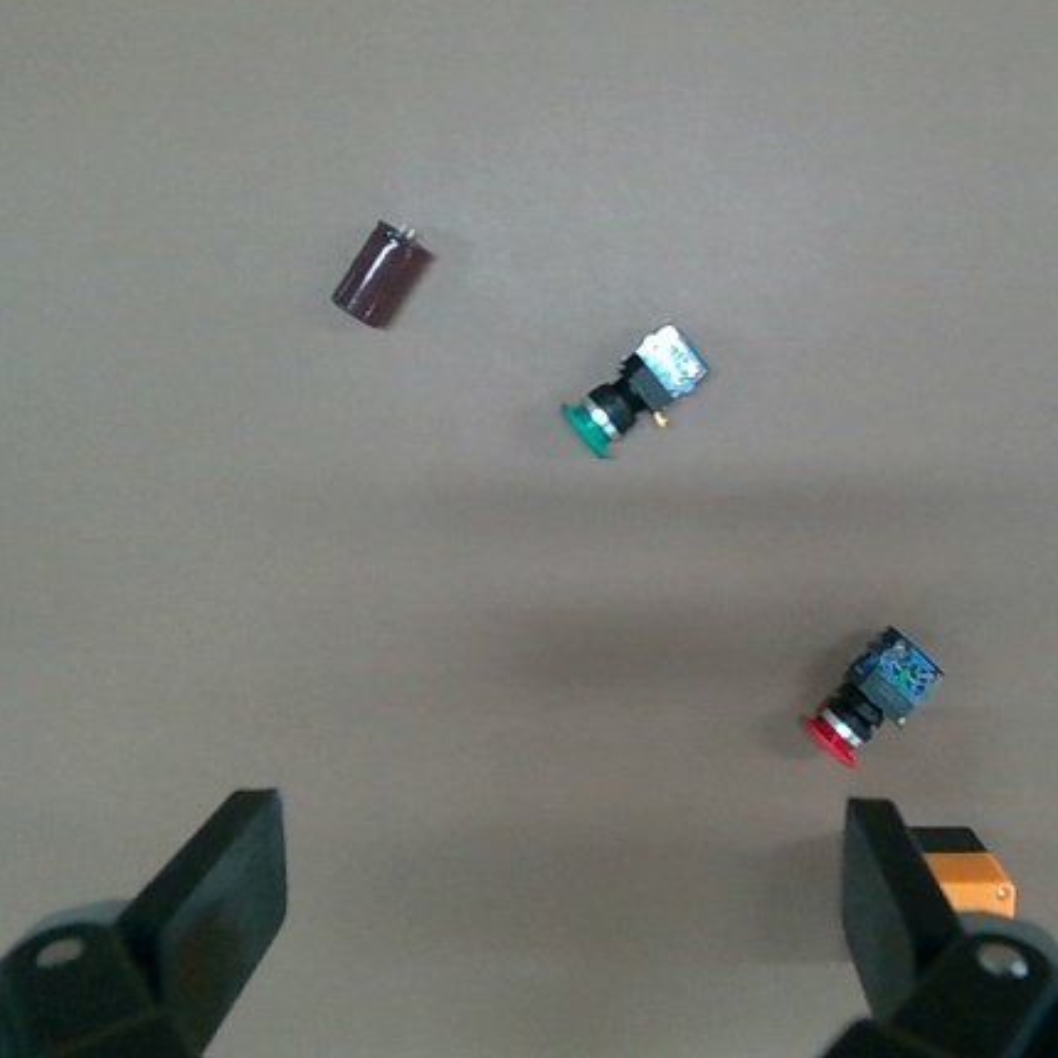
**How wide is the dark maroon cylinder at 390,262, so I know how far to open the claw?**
32 millimeters

